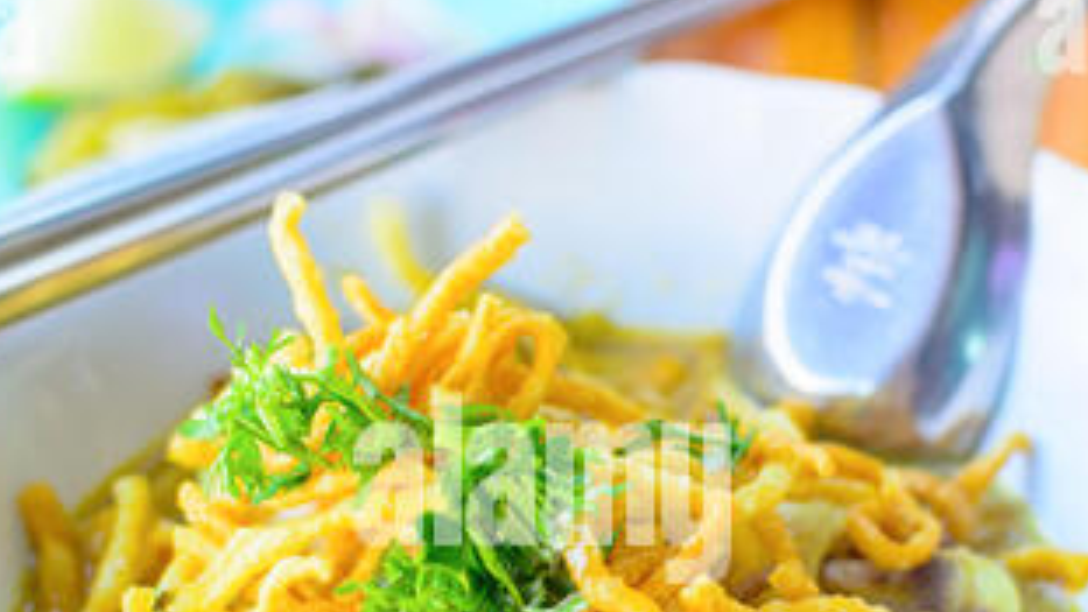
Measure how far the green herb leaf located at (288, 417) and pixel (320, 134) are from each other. ~2.9 inches.
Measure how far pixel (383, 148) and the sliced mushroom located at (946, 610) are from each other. ~3.9 inches.
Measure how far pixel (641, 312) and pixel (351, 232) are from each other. ~1.7 inches.
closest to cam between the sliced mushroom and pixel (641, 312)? The sliced mushroom.
